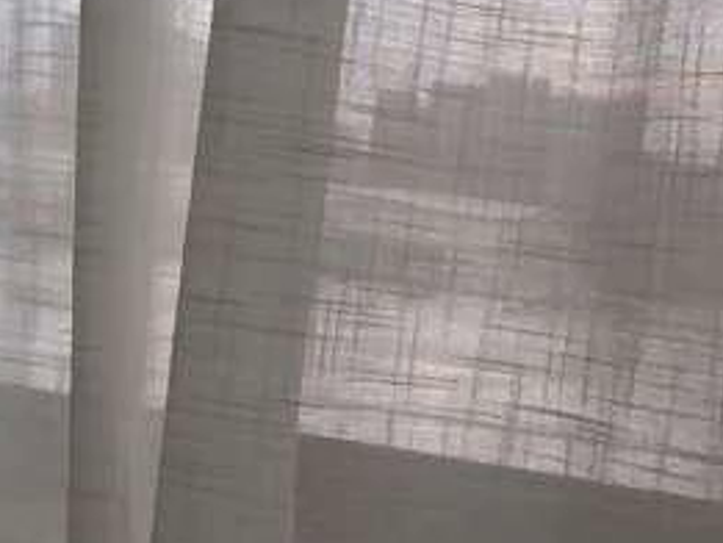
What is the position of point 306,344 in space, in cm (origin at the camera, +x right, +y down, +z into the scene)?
(-2.4, 3.4, 49.7)

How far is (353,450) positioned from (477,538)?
7.2 centimetres

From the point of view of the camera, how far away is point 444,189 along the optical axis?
1.655 feet

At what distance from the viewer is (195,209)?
1.625 ft

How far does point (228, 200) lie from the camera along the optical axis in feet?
1.624

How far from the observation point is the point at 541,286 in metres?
0.500

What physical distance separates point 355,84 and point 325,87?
0.014 meters

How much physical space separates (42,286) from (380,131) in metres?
0.239

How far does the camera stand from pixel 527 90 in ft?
1.653

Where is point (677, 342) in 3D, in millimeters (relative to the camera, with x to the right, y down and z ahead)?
(136, 31, 459)

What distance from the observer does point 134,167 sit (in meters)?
0.554

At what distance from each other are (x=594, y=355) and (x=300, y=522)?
152 mm

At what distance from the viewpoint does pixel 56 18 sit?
2.062 ft

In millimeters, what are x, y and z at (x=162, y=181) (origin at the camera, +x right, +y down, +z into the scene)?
(-96, -43, 556)

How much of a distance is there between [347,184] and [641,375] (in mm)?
156

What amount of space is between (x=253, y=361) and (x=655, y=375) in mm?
177

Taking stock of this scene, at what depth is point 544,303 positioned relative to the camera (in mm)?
499

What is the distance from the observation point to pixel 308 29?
497mm
